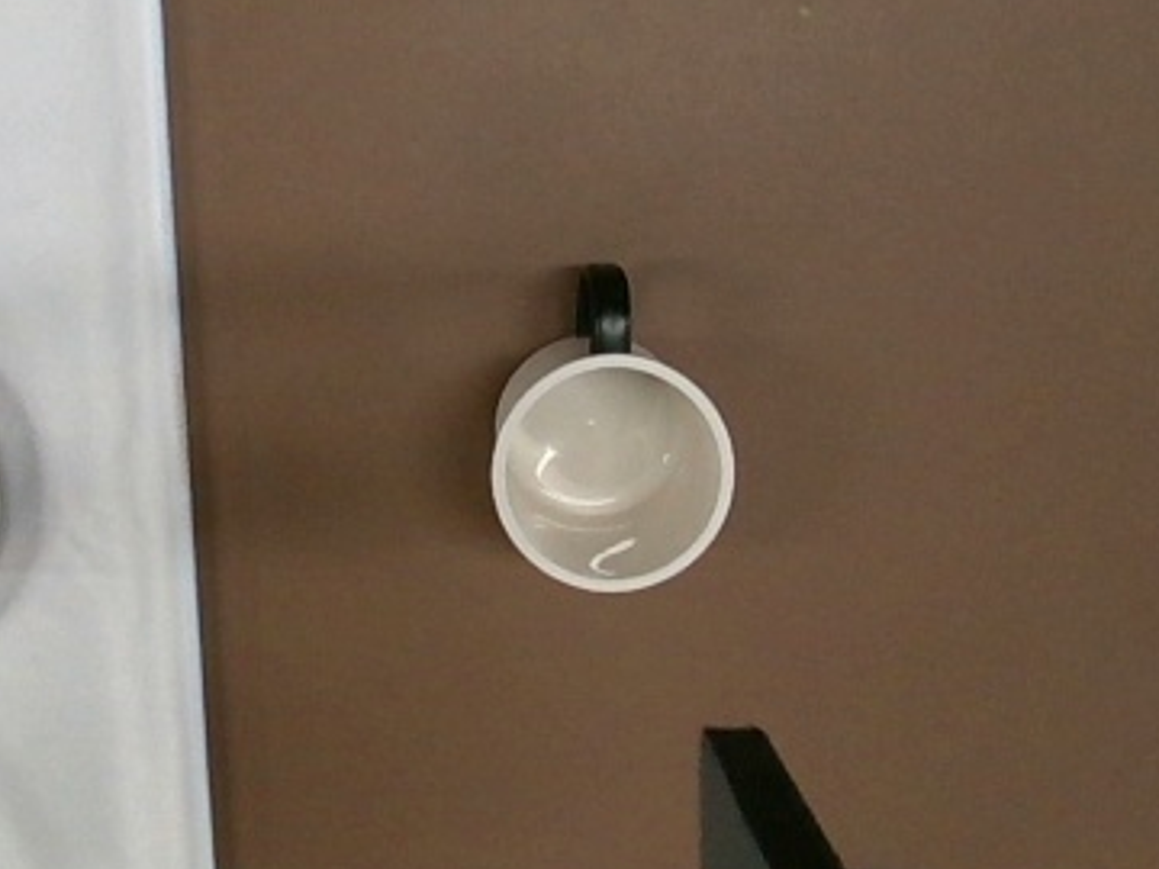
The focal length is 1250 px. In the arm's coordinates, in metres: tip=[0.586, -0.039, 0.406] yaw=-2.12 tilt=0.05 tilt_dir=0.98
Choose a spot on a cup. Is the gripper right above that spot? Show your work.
Cup: pixel (613, 448)
Going straight down, the gripper lands at: (432, 329)
Error right in the picture ~ 0.082 m
Error up in the picture ~ -0.055 m
Picture right, in the arm's axes = (cos(yaw), sin(yaw)) = (cos(-2.12), sin(-2.12)) = (-0.522, -0.853)
Picture up, in the arm's axes = (-sin(yaw), cos(yaw)) = (0.853, -0.522)
Move = error right * picture right + error up * picture up = 0.082 * (-0.522, -0.853) + (-0.055) * (0.853, -0.522) = (-0.090, -0.041) m
New position = tip + move = (0.586, -0.039) + (-0.090, -0.041) = (0.496, -0.080) m
Distance to move = sqrt((-0.090)**2 + (-0.041)**2) = 0.099 m
Lined up (within 0.02 m)? 0.099 >= 0.02, so no
